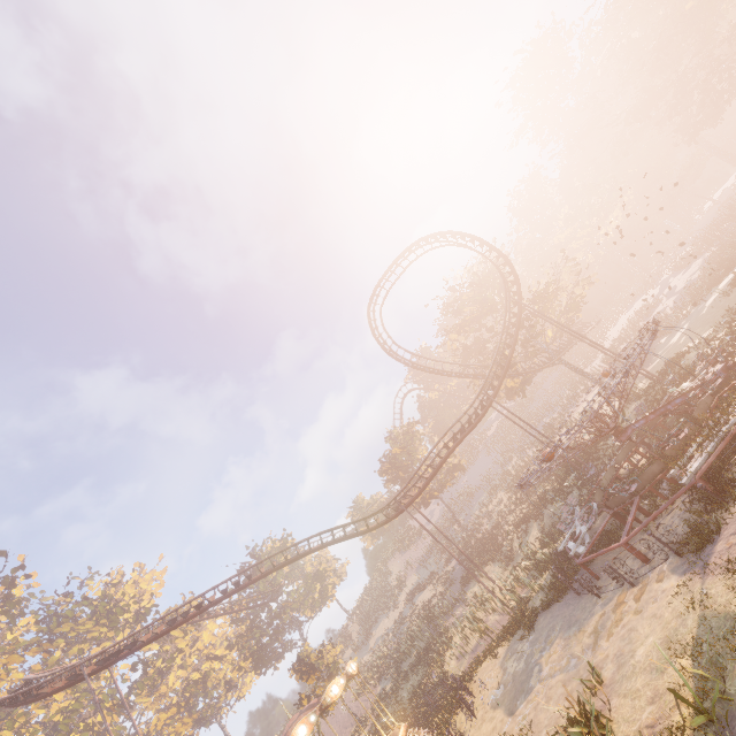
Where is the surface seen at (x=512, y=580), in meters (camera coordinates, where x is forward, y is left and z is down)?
(24.66, -9.67, 14.22)

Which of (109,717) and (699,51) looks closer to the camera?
(109,717)

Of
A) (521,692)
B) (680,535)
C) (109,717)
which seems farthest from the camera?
(109,717)

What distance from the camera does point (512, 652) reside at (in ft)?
56.2

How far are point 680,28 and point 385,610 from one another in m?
86.6

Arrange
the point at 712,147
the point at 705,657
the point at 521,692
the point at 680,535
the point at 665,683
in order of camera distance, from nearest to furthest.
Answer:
the point at 705,657 → the point at 665,683 → the point at 680,535 → the point at 521,692 → the point at 712,147

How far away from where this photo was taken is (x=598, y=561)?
16.1 meters

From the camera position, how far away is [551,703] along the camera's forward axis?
1109cm

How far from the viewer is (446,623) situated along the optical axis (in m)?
31.0

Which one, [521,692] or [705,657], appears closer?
[705,657]

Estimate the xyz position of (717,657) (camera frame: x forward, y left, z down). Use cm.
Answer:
(700, -664, 550)

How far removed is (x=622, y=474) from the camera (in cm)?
2142

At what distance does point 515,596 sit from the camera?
2212 cm

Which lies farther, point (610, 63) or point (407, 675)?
point (610, 63)

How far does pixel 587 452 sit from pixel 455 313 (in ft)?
61.9

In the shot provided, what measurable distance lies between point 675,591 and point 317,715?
620 inches

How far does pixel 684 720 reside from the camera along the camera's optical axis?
652cm

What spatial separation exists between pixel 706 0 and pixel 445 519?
7380 cm

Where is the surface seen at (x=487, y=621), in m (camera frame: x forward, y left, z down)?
(23.41, -7.57, 16.13)

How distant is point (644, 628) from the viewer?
9.65 metres

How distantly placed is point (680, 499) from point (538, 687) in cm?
802

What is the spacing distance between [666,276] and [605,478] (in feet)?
156

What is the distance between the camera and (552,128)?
65.6m
